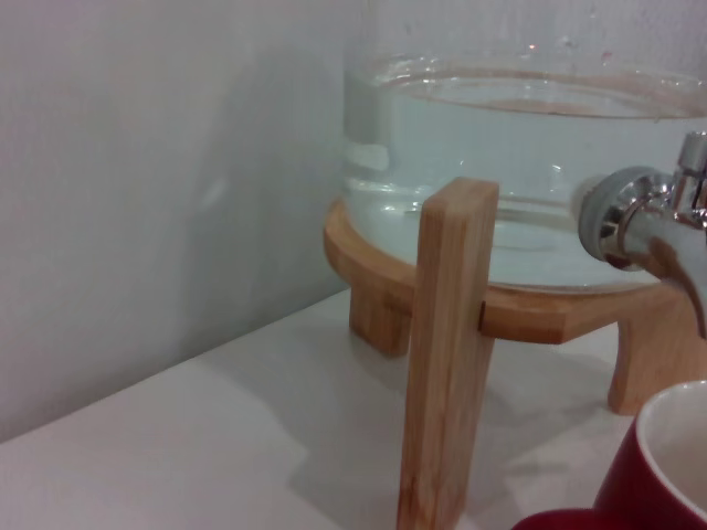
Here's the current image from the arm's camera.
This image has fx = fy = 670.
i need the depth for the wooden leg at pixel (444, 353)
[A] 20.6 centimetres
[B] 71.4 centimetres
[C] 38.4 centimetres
[A] 20.6 centimetres

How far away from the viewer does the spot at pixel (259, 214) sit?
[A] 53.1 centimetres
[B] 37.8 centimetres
[B] 37.8 centimetres

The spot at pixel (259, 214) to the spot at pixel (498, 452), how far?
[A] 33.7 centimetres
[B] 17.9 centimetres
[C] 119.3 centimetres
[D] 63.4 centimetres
[B] 17.9 centimetres

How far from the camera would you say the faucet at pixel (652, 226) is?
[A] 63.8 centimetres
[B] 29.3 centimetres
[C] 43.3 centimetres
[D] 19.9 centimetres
[D] 19.9 centimetres

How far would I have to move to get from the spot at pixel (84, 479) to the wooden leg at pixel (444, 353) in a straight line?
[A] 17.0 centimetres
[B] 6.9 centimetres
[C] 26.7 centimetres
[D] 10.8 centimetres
[A] 17.0 centimetres

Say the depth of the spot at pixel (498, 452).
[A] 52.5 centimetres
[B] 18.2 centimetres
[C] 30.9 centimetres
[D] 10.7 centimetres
[C] 30.9 centimetres

